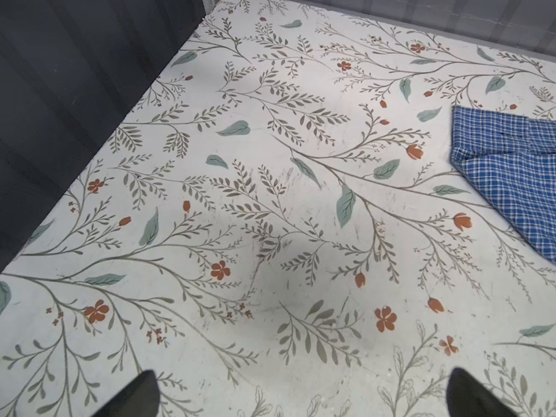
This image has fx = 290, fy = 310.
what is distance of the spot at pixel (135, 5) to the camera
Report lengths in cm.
33.6 cm
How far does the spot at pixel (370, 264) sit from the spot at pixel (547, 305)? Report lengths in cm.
13.2 cm
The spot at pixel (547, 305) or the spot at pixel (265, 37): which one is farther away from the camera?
the spot at pixel (265, 37)
